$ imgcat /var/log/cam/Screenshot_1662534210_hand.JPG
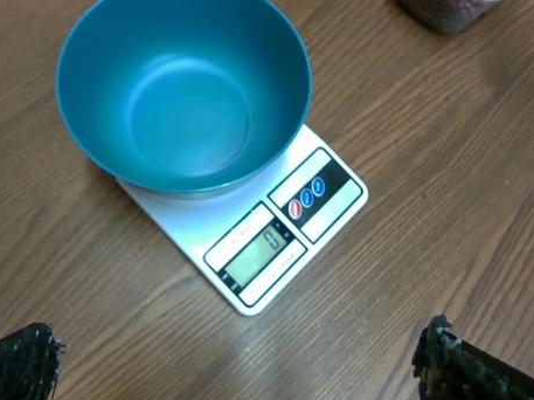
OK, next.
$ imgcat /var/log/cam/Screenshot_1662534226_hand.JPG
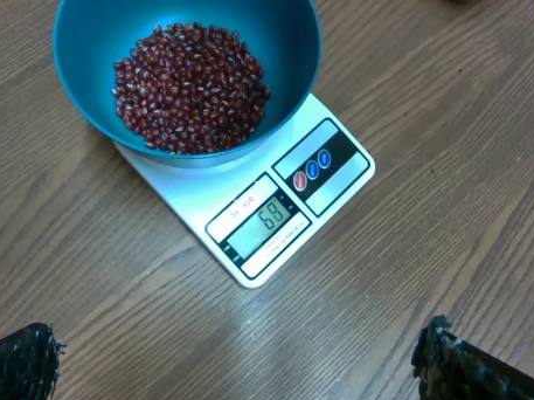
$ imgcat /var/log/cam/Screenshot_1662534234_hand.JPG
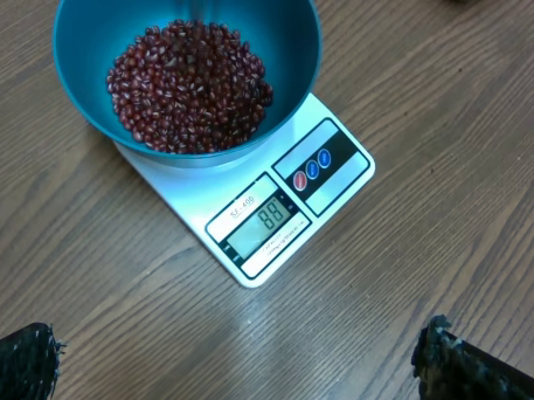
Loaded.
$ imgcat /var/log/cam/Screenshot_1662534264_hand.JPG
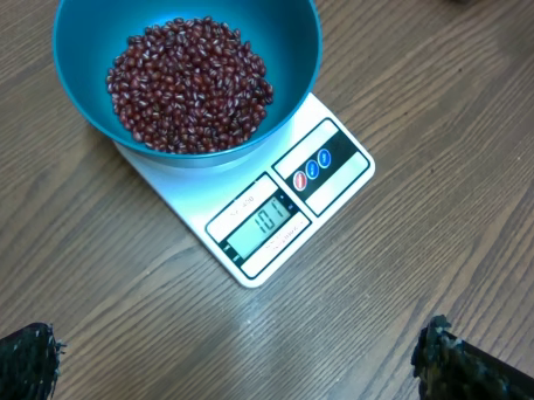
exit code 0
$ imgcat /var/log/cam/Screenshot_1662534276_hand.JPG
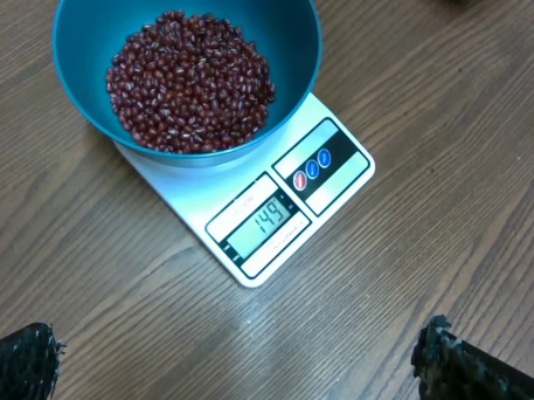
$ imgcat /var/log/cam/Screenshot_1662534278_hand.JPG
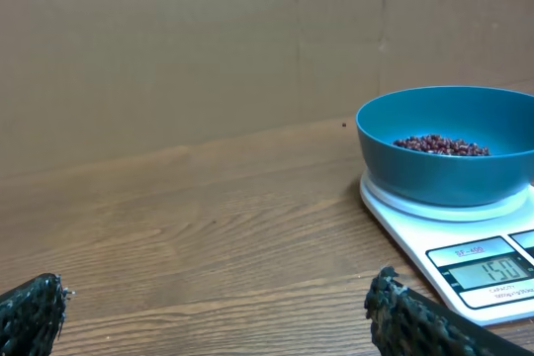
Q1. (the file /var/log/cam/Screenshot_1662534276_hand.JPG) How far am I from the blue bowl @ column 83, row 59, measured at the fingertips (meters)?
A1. The gap between the jaw tips and the blue bowl @ column 83, row 59 is about 0.235 meters.

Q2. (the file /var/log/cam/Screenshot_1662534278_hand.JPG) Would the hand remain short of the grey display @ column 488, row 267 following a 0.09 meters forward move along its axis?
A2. Yes

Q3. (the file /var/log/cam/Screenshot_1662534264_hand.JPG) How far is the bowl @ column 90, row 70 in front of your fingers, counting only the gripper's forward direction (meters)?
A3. Ignoring sideways offset, the bowl @ column 90, row 70 is ahead of the fingertips along the tool axis by 0.210 meters.

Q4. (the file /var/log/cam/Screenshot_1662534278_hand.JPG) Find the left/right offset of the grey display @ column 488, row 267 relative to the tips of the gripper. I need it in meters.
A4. The left/right gap between the gripper fingers and the grey display @ column 488, row 267 measures 0.214 meters to the right.

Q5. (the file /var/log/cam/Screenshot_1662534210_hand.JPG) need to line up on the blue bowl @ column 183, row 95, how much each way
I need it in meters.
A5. The lateral and vertical move bringing the gripper in line with the blue bowl @ column 183, row 95 is 0.049 meters to the left and 0.021 meters up.

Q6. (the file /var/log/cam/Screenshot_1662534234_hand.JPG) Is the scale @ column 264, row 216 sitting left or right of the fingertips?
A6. With respect to the fingers, the scale @ column 264, row 216 is located on the right.

